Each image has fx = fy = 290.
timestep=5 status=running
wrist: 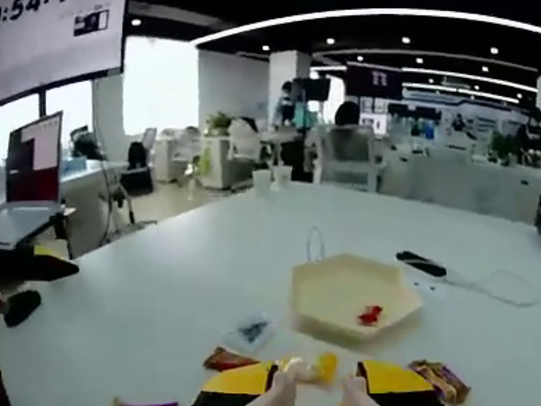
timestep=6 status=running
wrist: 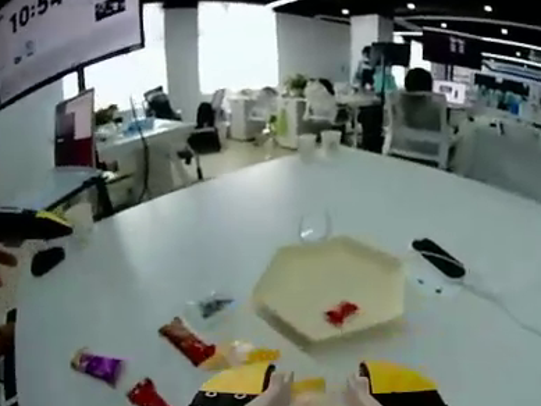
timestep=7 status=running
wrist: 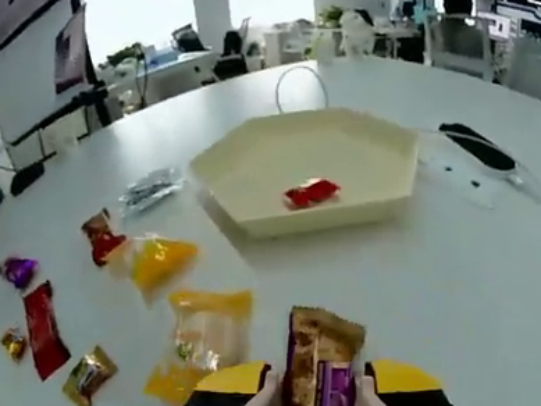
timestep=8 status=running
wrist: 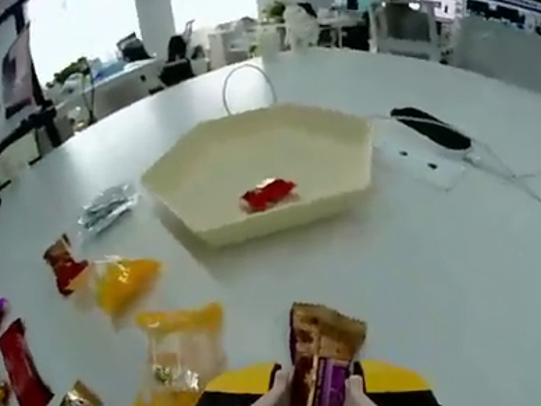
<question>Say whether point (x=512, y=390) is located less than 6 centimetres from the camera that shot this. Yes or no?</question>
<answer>no</answer>
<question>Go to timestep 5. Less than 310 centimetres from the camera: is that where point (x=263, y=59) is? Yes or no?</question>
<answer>no</answer>
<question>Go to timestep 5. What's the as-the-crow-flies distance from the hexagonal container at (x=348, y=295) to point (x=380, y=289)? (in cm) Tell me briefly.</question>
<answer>Straight line: 5.9 centimetres.</answer>
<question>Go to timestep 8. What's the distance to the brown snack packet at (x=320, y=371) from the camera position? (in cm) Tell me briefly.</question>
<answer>Around 10.5 centimetres.</answer>
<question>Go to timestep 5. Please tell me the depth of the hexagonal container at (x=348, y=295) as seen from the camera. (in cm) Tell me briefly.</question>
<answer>It's about 45.6 centimetres away.</answer>
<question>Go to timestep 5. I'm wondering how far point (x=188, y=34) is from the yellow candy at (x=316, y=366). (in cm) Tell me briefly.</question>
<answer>Estimated: 599.2 centimetres.</answer>
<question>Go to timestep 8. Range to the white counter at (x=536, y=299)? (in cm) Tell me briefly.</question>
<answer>Close to 12.1 centimetres.</answer>
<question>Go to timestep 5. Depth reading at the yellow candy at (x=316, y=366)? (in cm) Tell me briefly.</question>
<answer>About 29.6 centimetres from the camera.</answer>
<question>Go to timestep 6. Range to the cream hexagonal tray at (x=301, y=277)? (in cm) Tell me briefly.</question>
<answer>Roughly 43.5 centimetres from the viewpoint.</answer>
